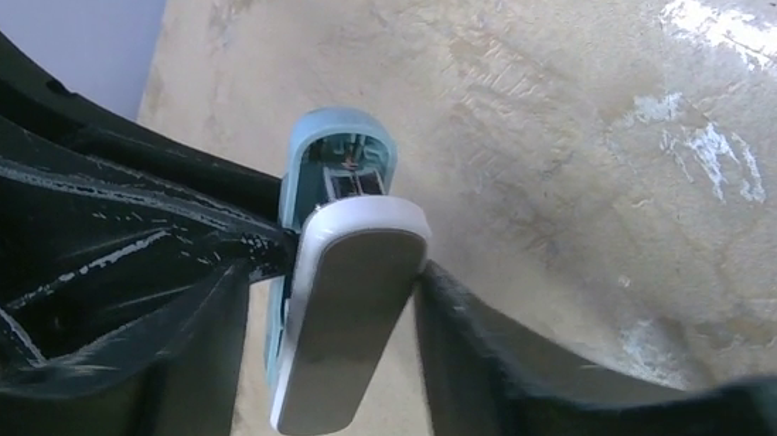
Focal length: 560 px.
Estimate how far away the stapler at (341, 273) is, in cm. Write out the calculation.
Real span: about 2.9 cm
Opposite edges: (292, 269), (413, 281)
Span in the image = sqrt((413 - 292)^2 + (281 - 269)^2) = 122 px
Depth = focal length * real span / span in the image = 560 * 2.9 / 122 = 13.3 cm
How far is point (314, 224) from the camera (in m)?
0.122
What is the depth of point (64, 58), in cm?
55.0
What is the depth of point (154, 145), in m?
0.162
